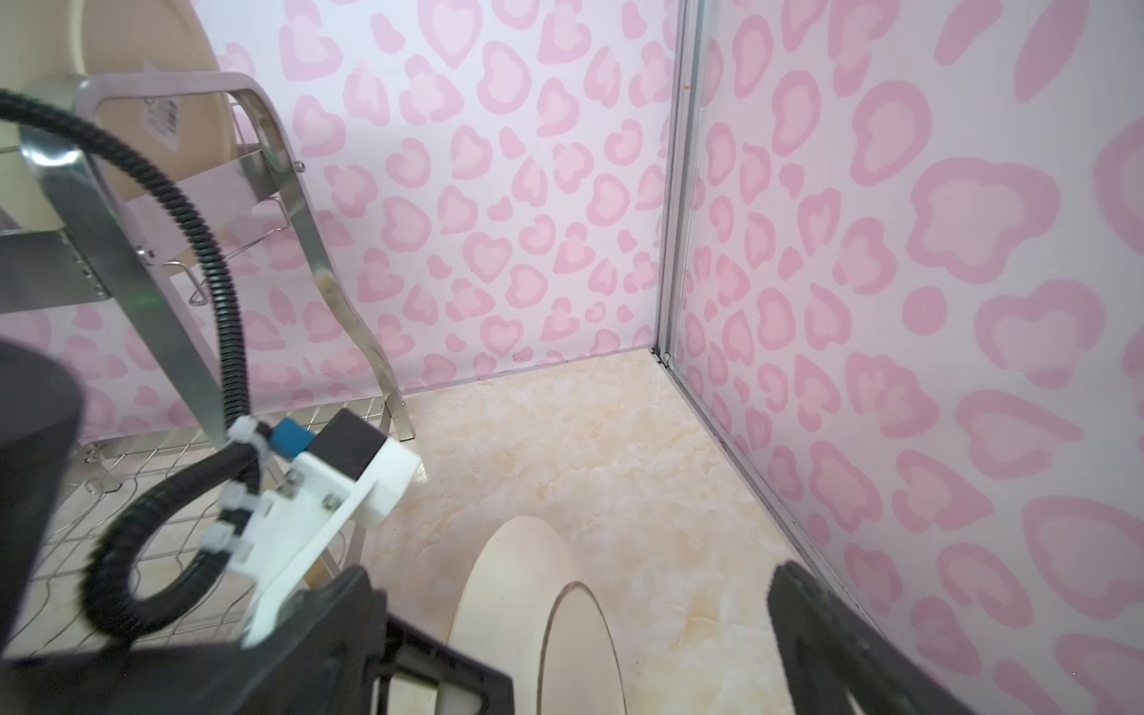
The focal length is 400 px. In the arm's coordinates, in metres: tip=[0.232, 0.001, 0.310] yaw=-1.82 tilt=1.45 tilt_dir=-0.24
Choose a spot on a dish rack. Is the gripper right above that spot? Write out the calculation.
Dish rack: at (113, 251)
Spot straight below the gripper: below the picture
Offset right in the picture ≈ -0.192 m
Offset up in the picture ≈ 0.112 m
Picture right, in the arm's axes = (cos(yaw), sin(yaw)) = (cos(-1.82), sin(-1.82)) = (-0.247, -0.969)
Picture up, in the arm's axes = (-sin(yaw), cos(yaw)) = (0.969, -0.247)
Move = offset right × picture right + offset up × picture up = -0.192 × (-0.247, -0.969) + 0.112 × (0.969, -0.247) = (0.156, 0.158) m
Goal = tip + move = (0.232, 0.001) + (0.156, 0.158) = (0.388, 0.159) m
Distance to move = √(0.156² + 0.158²) = 0.222 m
Lined up (within 0.02 m)? 0.222 ≥ 0.02, so no
